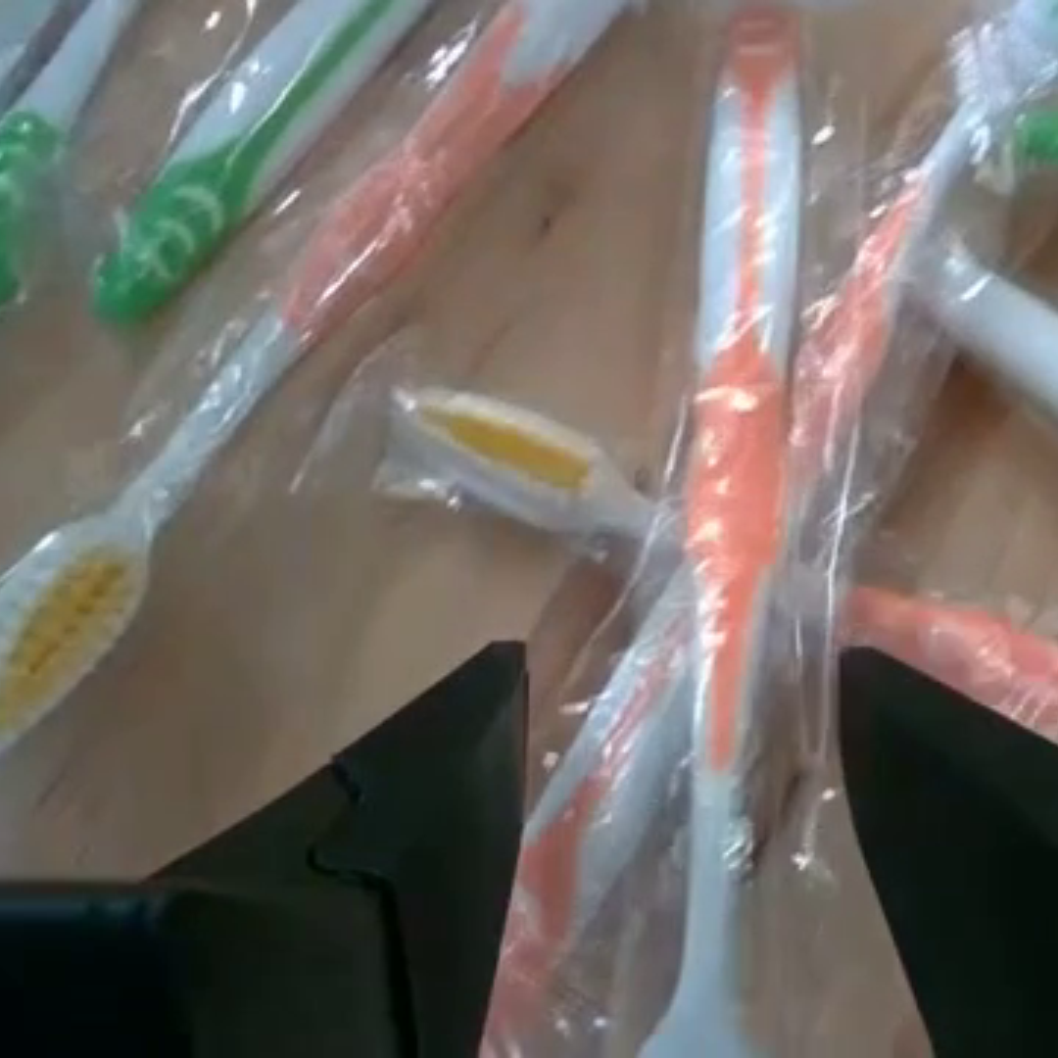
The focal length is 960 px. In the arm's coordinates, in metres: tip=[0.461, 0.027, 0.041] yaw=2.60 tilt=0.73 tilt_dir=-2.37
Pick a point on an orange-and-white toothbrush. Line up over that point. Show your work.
Orange-and-white toothbrush: pixel (753, 163)
Going straight down, the gripper lands at: (681, 703)
Gap right in the image ~ 0.015 m
Gap up in the image ~ 0.080 m
Image right, in the arm's axes = (cos(yaw), sin(yaw)) = (cos(2.60), sin(2.60)) = (-0.857, 0.516)
Image up, in the arm's axes = (-sin(yaw), cos(yaw)) = (-0.516, -0.857)
Move = gap right * image right + gap up * image up = 0.015 * (-0.857, 0.516) + 0.080 * (-0.516, -0.857) = (-0.054, -0.061) m
New position = tip + move = (0.461, 0.027) + (-0.054, -0.061) = (0.407, -0.034) m
Distance to move = sqrt((-0.054)**2 + (-0.061)**2) = 0.081 m
Lined up already (within 0.02 m)? 0.081 >= 0.02, so no
